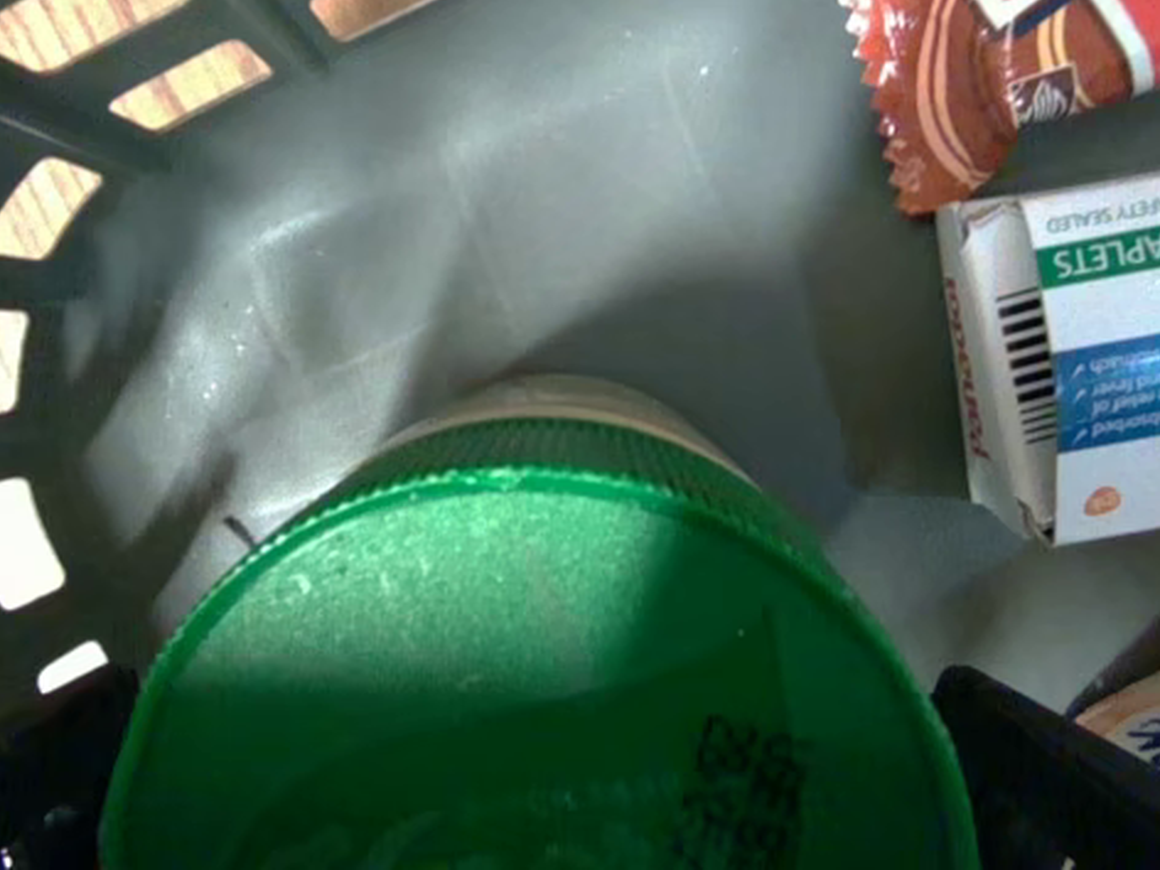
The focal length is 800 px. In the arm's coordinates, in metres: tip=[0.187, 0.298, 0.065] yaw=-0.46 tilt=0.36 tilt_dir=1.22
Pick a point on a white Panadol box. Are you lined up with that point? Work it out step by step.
White Panadol box: pixel (1129, 283)
Going straight down, the gripper lands at: (537, 586)
Offset right in the image ≈ 0.079 m
Offset up in the image ≈ 0.052 m
Image right, in the arm's axes = (cos(yaw), sin(yaw)) = (cos(-0.46), sin(-0.46)) = (0.896, -0.444)
Image up, in the arm's axes = (-sin(yaw), cos(yaw)) = (0.444, 0.896)
Move = offset right × image right + offset up × image up = 0.079 × (0.896, -0.444) + 0.052 × (0.444, 0.896) = (0.094, 0.012) m
New position = tip + move = (0.187, 0.298) + (0.094, 0.012) = (0.281, 0.310) m
Distance to move = √(0.094² + 0.012²) = 0.095 m
Lined up (within 0.02 m)? 0.095 ≥ 0.02, so no
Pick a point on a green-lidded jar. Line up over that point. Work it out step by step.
Green-lidded jar: pixel (539, 664)
Going straight down, the gripper lands at: (537, 586)
Offset right in the image ≈ 0.003 m
Offset up in the image ≈ 0.019 m (measured parallel to the ground, though from here the point appears below the landing spot)
Image right, in the arm's axes = (cos(yaw), sin(yaw)) = (cos(-0.46), sin(-0.46)) = (0.896, -0.444)
Image up, in the arm's axes = (-sin(yaw), cos(yaw)) = (0.444, 0.896)
Move = offset right × image right + offset up × image up = 0.003 × (0.896, -0.444) + 0.019 × (0.444, 0.896) = (0.011, 0.016) m
New position = tip + move = (0.187, 0.298) + (0.011, 0.016) = (0.198, 0.314) m
Distance to move = √(0.011² + 0.016²) = 0.019 m
Already lined up (within 0.02 m)? 0.019 < 0.02, so yes
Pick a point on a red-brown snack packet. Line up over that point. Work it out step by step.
Red-brown snack packet: pixel (994, 57)
Going straight down, the gripper lands at: (537, 586)
Offset right in the image ≈ 0.063 m
Offset up in the image ≈ 0.084 m
Image right, in the arm's axes = (cos(yaw), sin(yaw)) = (cos(-0.46), sin(-0.46)) = (0.896, -0.444)
Image up, in the arm's axes = (-sin(yaw), cos(yaw)) = (0.444, 0.896)
Move = offset right × image right + offset up × image up = 0.063 × (0.896, -0.444) + 0.084 × (0.444, 0.896) = (0.094, 0.047) m
New position = tip + move = (0.187, 0.298) + (0.094, 0.047) = (0.281, 0.345) m
Distance to move = √(0.094² + 0.047²) = 0.105 m
Already lined up (within 0.02 m)? 0.105 ≥ 0.02, so no
